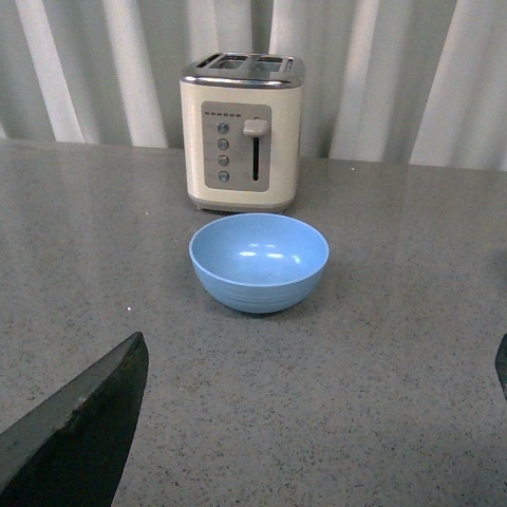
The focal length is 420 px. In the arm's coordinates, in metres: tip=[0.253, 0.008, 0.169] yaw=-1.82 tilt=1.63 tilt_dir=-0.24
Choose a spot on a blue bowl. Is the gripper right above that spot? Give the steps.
Blue bowl: pixel (260, 263)
Going straight down, the gripper lands: below the picture
Offset right in the picture: about -0.026 m
Offset up in the picture: about 0.332 m
Picture right, in the arm's axes = (cos(yaw), sin(yaw)) = (cos(-1.82), sin(-1.82)) = (-0.247, -0.969)
Picture up, in the arm's axes = (-sin(yaw), cos(yaw)) = (0.969, -0.247)
Move = offset right * picture right + offset up * picture up = -0.026 * (-0.247, -0.969) + 0.332 * (0.969, -0.247) = (0.328, -0.057) m
Goal = tip + move = (0.253, 0.008) + (0.328, -0.057) = (0.581, -0.049) m
Length of the move = sqrt(0.328^2 + (-0.057)^2) = 0.333 m
Lined up (within 0.02 m)? 0.333 >= 0.02, so no
